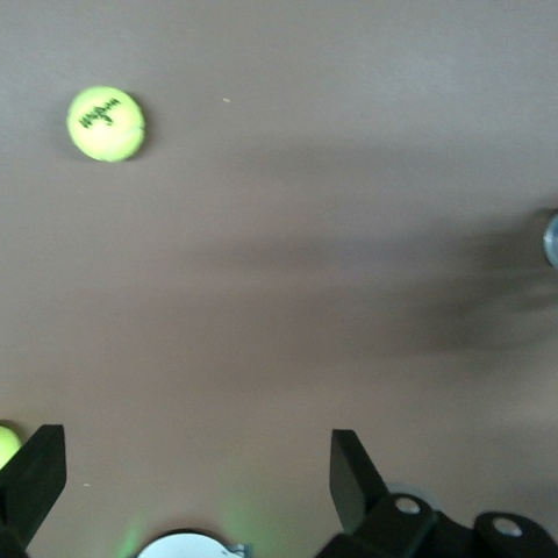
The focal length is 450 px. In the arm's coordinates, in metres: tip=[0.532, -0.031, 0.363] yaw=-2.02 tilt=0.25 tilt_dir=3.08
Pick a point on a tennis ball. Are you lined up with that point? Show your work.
Tennis ball: pixel (105, 122)
Spot straight below the gripper: (186, 238)
Offset right in the image ~ -0.069 m
Offset up in the image ~ 0.124 m
Image right, in the arm's axes = (cos(yaw), sin(yaw)) = (cos(-2.02), sin(-2.02)) = (-0.434, -0.901)
Image up, in the arm's axes = (-sin(yaw), cos(yaw)) = (0.901, -0.434)
Move = offset right * image right + offset up * image up = -0.069 * (-0.434, -0.901) + 0.124 * (0.901, -0.434) = (0.142, 0.008) m
Goal = tip + move = (0.532, -0.031) + (0.142, 0.008) = (0.674, -0.023) m
Length of the move = sqrt(0.142**2 + 0.008**2) = 0.142 m
Lined up (within 0.02 m)? 0.142 >= 0.02, so no
